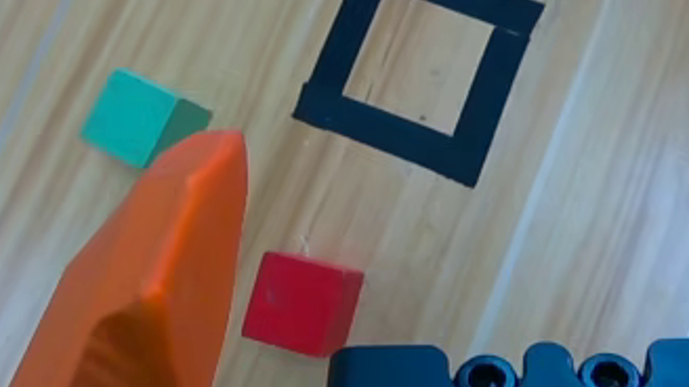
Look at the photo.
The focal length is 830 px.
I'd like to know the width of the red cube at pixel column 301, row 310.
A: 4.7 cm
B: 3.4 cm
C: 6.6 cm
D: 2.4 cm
A

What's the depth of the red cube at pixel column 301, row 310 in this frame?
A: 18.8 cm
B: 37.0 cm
B

